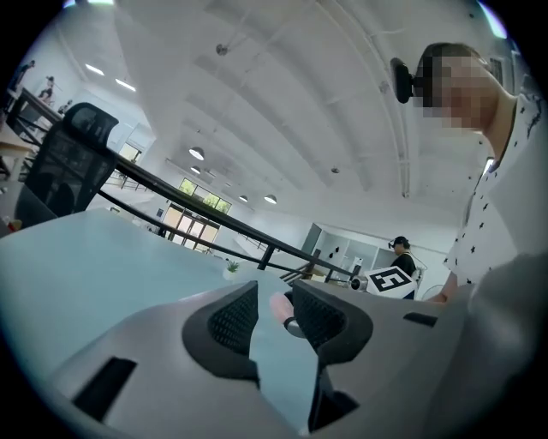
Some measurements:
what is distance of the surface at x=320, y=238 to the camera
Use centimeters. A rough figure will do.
554 centimeters.
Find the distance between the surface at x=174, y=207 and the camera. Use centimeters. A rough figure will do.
I'd say 603 centimeters.
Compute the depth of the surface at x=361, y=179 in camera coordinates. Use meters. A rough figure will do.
I'd estimate 3.16 meters.
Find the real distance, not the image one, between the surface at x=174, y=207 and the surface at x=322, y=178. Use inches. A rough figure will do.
They're about 291 inches apart.
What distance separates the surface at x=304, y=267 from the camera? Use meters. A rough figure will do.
3.66 meters, roughly.
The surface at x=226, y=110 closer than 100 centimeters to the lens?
No.
